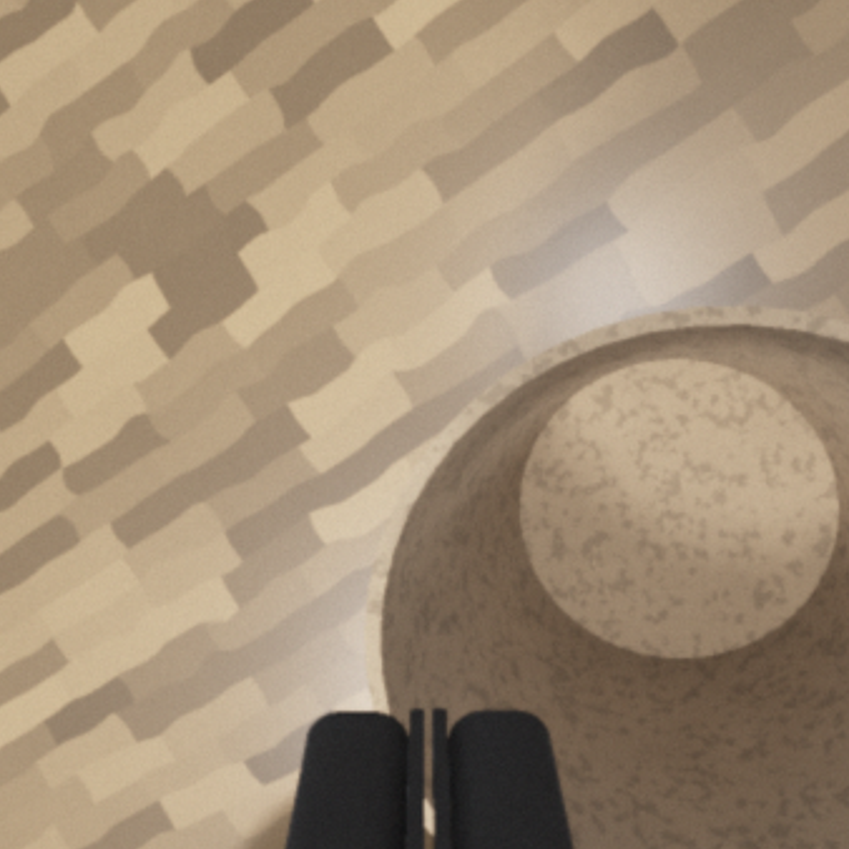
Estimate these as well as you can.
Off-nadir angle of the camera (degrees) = 15°
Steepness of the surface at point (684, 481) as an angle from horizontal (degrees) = 0°
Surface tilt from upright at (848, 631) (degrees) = 10°
